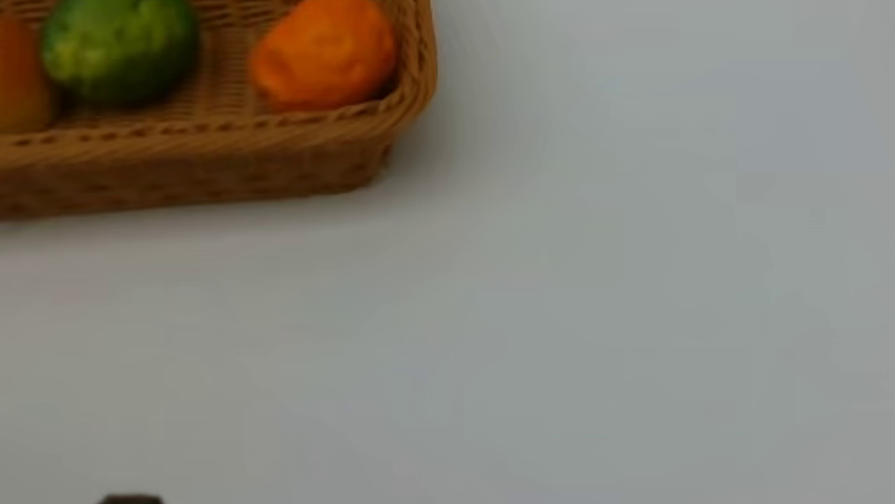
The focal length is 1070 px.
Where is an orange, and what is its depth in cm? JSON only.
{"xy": [326, 58], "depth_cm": 51.4}
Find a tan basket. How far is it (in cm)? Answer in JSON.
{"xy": [211, 143], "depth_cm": 48.5}
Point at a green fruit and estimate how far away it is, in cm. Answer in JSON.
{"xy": [120, 43], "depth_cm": 55.2}
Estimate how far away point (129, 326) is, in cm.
50.0
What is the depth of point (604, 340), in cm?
48.5
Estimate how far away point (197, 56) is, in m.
0.623
